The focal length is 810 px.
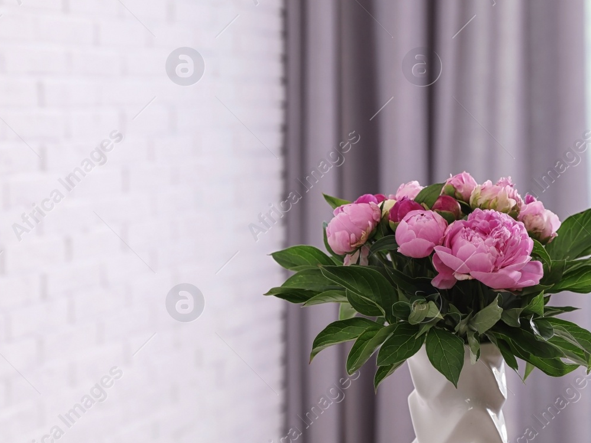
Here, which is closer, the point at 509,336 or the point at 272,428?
the point at 509,336

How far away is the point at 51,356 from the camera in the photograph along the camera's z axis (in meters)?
1.75

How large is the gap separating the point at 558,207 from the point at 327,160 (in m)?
0.66

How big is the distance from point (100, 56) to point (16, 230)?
445mm

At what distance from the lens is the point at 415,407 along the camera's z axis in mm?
975

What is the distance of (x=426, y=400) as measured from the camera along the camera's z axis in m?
0.96

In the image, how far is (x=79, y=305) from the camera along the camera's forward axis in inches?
71.4

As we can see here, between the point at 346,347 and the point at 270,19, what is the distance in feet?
3.21

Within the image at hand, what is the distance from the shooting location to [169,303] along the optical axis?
6.75 feet

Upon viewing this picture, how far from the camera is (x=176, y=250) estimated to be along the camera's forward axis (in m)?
2.07

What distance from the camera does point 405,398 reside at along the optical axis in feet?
7.32

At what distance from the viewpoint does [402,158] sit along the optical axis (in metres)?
2.22

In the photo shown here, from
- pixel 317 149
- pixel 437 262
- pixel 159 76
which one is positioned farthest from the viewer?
pixel 317 149

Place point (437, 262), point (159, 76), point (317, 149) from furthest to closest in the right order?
1. point (317, 149)
2. point (159, 76)
3. point (437, 262)

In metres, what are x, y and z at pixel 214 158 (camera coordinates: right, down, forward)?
(-0.22, -0.17, 2.19)

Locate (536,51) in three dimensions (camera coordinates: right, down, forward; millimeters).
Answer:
(642, -452, 2122)

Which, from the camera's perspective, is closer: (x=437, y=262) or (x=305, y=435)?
(x=437, y=262)

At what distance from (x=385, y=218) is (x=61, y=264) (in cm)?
99

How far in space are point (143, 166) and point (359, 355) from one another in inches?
46.1

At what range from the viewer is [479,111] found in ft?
7.08

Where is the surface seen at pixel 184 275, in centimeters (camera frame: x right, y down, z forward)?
(-29, 14, 210)

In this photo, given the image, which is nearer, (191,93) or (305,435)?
(191,93)

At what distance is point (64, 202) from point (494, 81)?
1.15m
